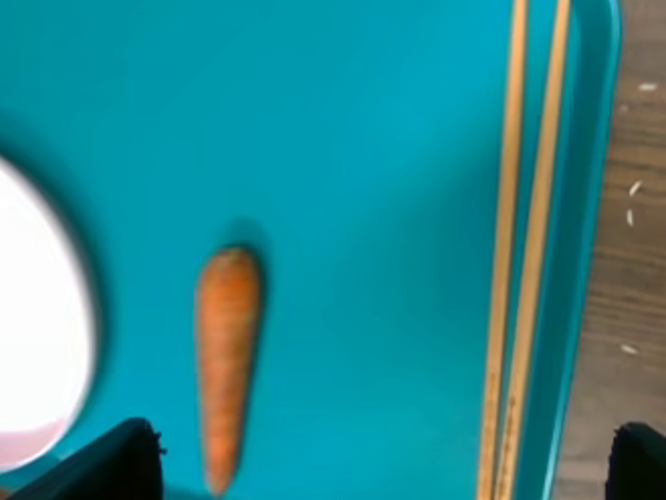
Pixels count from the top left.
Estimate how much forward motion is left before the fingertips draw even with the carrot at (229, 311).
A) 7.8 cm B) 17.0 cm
B) 17.0 cm

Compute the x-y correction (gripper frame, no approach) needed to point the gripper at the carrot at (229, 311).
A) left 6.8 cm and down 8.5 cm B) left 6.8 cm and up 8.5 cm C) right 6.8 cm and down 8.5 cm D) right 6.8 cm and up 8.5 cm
A) left 6.8 cm and down 8.5 cm

